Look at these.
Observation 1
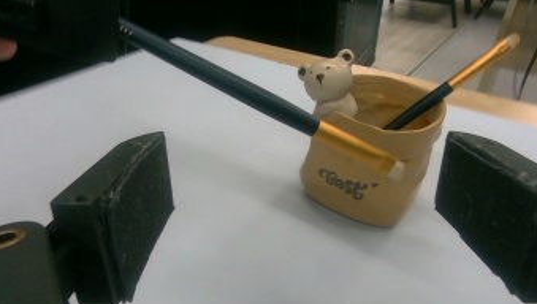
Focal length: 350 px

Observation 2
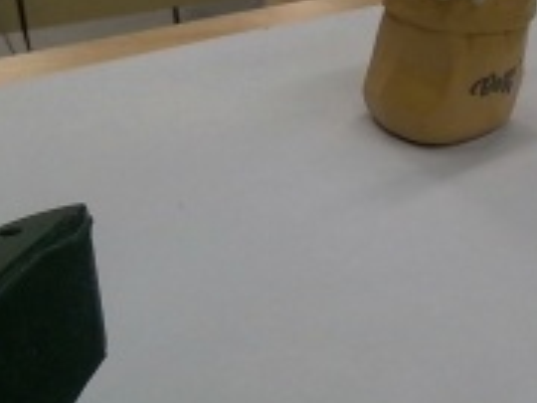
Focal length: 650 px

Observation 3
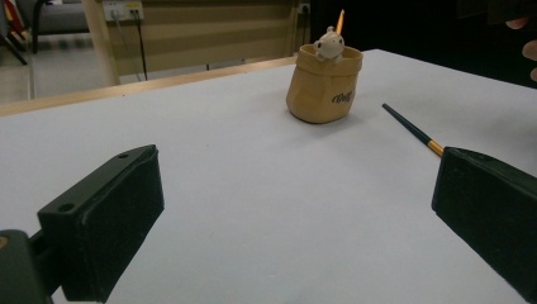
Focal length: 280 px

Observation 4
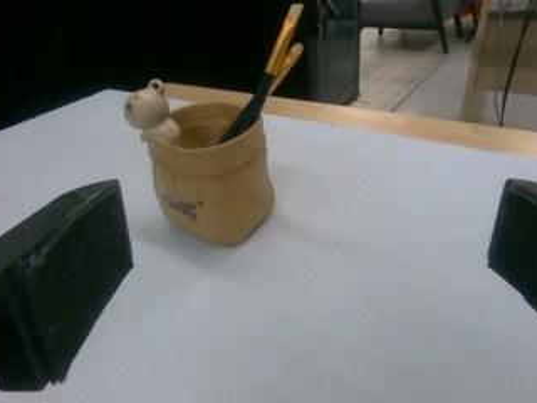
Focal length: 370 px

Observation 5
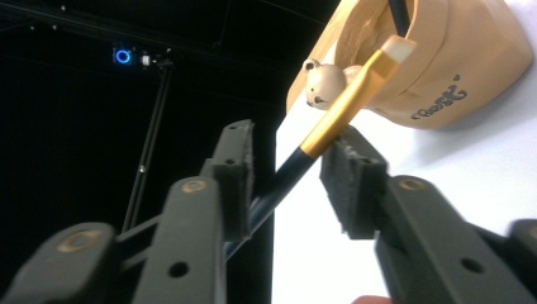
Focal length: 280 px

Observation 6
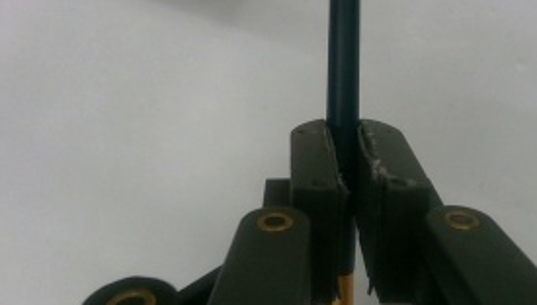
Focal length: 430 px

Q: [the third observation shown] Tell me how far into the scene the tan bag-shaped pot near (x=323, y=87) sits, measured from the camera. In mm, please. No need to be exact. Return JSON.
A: {"value_mm": 304}
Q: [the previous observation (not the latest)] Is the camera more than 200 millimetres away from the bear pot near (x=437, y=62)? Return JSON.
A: {"value": false}
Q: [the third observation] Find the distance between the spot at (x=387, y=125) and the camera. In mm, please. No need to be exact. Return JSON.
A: {"value_mm": 342}
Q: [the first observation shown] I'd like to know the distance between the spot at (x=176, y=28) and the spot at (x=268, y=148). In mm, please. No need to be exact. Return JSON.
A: {"value_mm": 1321}
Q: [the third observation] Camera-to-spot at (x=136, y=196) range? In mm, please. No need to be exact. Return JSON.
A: {"value_mm": 76}
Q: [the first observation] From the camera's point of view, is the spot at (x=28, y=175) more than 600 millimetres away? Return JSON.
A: {"value": false}
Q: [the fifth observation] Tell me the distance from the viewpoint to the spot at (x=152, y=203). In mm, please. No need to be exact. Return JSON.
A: {"value_mm": 1129}
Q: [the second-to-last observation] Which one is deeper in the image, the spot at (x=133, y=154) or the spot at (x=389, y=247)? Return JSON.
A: {"value": "spot at (x=133, y=154)"}
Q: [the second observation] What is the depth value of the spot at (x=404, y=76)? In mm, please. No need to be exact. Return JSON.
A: {"value_mm": 315}
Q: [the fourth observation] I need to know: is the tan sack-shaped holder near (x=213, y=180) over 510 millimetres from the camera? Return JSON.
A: {"value": false}
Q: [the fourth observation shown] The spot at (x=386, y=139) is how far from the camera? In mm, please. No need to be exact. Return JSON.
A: {"value_mm": 354}
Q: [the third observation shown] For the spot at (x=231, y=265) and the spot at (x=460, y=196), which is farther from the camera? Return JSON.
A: {"value": "spot at (x=231, y=265)"}
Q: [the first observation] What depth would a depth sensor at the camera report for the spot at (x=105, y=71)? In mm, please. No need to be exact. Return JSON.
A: {"value_mm": 453}
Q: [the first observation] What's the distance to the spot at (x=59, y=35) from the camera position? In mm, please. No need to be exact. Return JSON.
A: {"value_mm": 112}
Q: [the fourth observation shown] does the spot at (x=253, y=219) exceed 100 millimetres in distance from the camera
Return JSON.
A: {"value": true}
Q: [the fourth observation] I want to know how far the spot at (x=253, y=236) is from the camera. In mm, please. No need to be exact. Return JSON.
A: {"value_mm": 261}
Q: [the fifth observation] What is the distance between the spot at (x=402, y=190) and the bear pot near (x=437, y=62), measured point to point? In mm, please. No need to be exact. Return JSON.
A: {"value_mm": 95}
